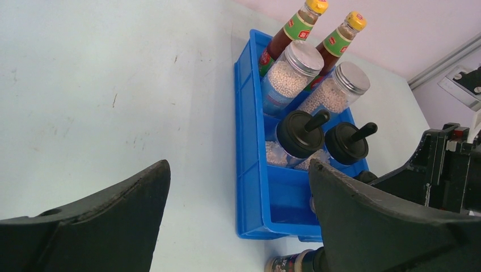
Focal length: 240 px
the black cap seen at <299, 132> est. width ... 7 centimetres
the black cap seen at <299, 132> or the blue tray farther away ... the blue tray
